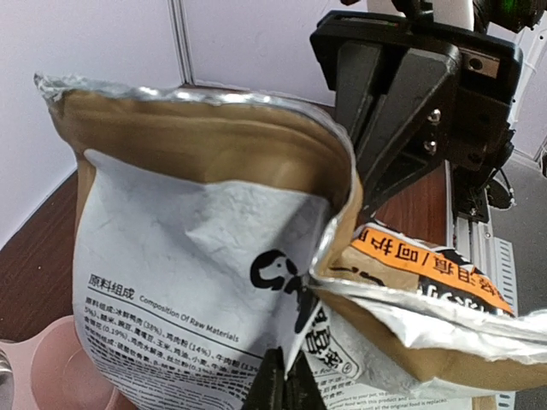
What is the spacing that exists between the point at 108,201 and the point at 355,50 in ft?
0.385

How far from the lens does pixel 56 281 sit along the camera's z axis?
333 mm

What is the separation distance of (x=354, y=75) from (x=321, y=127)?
51 mm

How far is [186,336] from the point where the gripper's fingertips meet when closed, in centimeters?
3.8

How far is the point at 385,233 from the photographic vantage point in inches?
4.98

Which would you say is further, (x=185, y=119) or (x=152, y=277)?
(x=152, y=277)

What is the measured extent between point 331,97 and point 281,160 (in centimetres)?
67.9

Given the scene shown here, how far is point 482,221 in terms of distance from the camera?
40.4 cm

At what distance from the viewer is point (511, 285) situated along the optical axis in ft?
1.067

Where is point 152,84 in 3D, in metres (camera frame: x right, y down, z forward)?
(-0.349, -0.351, 0.676)

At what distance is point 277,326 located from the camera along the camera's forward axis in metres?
0.092

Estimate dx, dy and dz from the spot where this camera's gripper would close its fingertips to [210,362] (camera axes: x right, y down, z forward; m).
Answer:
(-0.029, 0.005, 0.007)

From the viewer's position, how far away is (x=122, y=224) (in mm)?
95

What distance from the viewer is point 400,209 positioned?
42.8cm

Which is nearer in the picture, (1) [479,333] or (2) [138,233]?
(1) [479,333]

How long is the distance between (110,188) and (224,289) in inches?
2.18

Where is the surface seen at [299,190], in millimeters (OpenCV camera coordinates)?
(5, -7, 86)

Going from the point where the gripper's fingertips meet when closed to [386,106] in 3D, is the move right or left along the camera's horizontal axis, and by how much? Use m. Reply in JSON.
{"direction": "right", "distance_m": 0.038}

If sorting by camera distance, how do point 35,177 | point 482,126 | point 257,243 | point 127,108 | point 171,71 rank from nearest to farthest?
point 127,108
point 257,243
point 482,126
point 35,177
point 171,71

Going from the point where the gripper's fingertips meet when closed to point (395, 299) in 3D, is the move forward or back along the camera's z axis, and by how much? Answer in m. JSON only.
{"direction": "back", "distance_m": 0.021}

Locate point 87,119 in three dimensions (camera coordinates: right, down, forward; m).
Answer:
(-0.060, -0.029, 0.072)

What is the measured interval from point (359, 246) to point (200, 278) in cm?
6.6

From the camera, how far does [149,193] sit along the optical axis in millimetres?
91

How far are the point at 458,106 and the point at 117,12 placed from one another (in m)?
0.719

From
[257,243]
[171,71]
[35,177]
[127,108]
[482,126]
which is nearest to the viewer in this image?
[127,108]

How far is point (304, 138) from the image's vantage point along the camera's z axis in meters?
0.077
